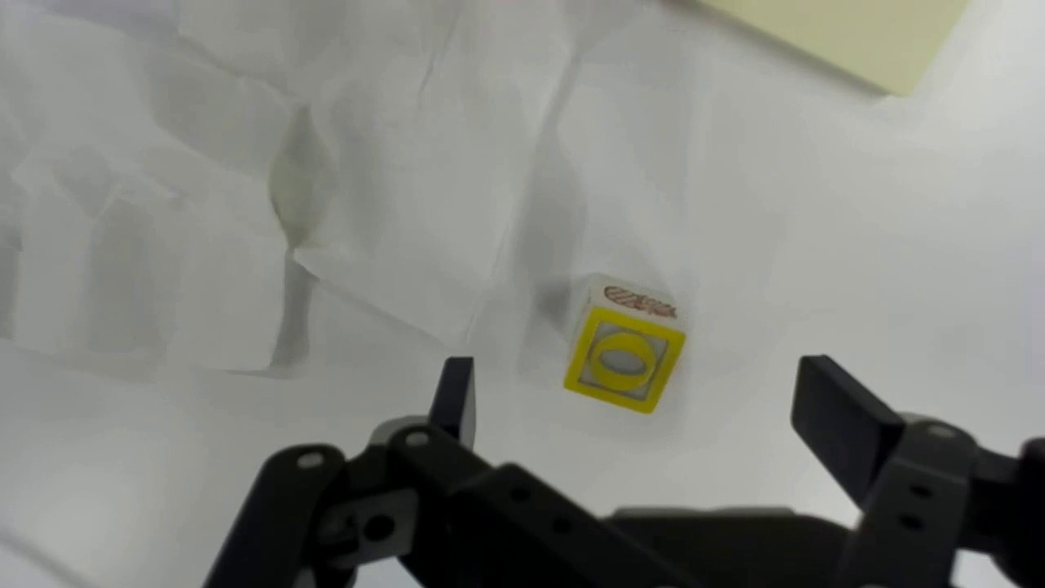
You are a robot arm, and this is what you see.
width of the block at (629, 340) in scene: 32 mm.
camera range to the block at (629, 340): 181 mm.
